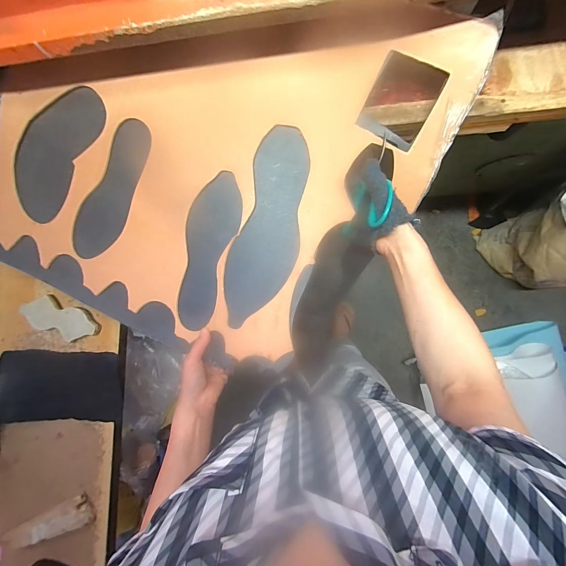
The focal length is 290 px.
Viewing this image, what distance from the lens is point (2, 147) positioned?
18.86 inches

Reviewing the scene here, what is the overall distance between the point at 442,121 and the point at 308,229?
9.62 inches

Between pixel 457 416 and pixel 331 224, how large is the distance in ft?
0.911

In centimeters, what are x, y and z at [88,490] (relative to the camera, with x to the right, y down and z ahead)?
(-47.8, 51.1, 70.3)

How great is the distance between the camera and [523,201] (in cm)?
116.4

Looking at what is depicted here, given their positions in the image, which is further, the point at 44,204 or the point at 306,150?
the point at 44,204

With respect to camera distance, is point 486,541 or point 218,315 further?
point 218,315

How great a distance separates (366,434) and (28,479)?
36.35 inches

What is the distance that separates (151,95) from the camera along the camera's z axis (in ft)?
1.446

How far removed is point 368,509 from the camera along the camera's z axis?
194 mm

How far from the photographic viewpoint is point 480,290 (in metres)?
1.319

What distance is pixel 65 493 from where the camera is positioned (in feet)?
2.346

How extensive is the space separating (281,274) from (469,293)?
50.02 inches

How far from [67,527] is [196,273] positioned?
2.377 ft

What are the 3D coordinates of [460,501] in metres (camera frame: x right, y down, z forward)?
(0.117, 0.144, 0.188)

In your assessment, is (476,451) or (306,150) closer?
(476,451)

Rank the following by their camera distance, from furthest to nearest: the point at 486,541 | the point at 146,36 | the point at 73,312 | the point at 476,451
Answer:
the point at 73,312 > the point at 146,36 > the point at 476,451 > the point at 486,541

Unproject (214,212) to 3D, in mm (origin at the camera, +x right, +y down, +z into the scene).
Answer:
(-108, -112, 452)

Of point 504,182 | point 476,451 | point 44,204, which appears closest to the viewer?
point 476,451

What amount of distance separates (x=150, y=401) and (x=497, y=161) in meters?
1.388

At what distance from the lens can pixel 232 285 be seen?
436 millimetres

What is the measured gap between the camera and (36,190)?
49.4cm

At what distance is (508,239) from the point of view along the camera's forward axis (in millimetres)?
1196
